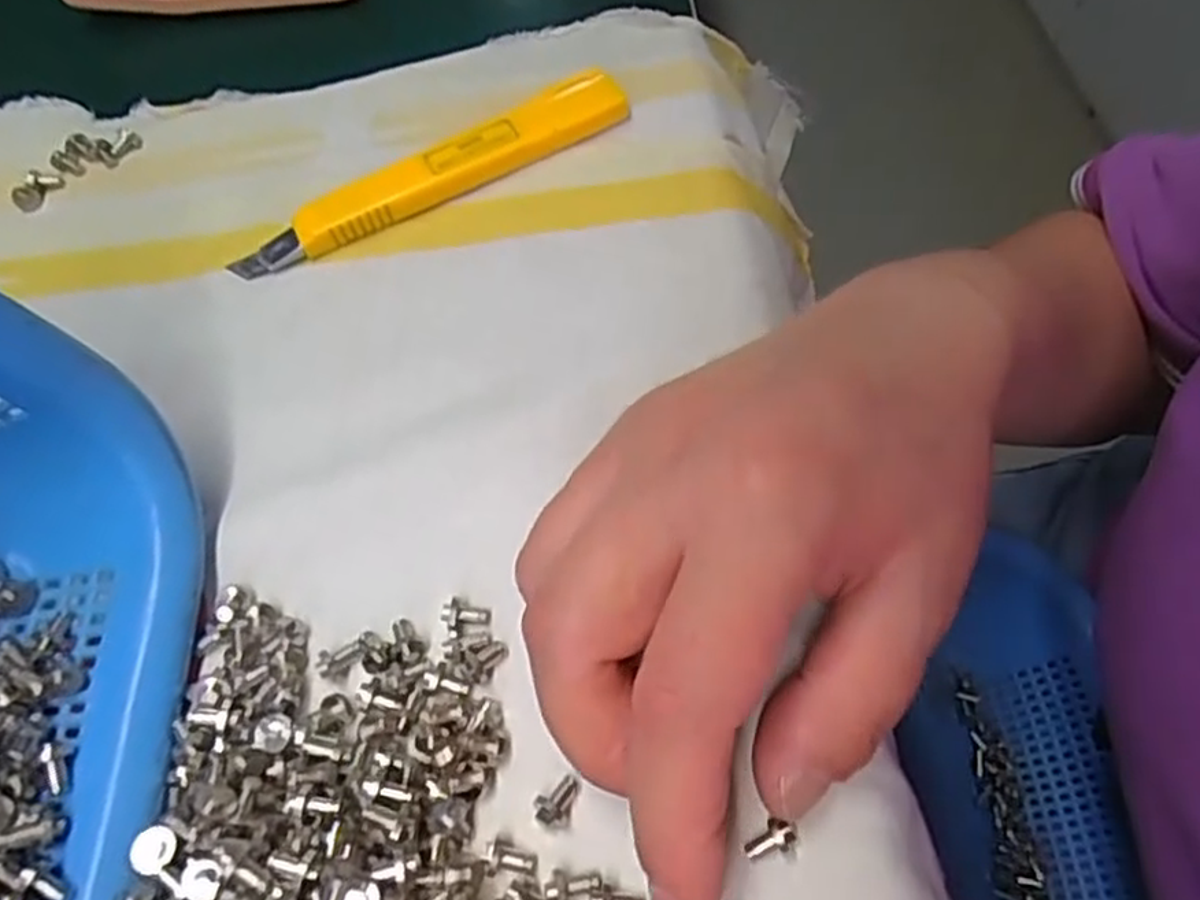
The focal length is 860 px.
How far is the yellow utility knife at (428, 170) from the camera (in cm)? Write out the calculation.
Edges: (231, 272), (623, 88)
True span across the view ≈ 13.7 cm
Apparent span = √((623 - 231)² + (272 - 88)²) = 433 px
Distance from the camera = focal length · true span / apparent span = 860 · 13.7 / 433 = 27.2 cm
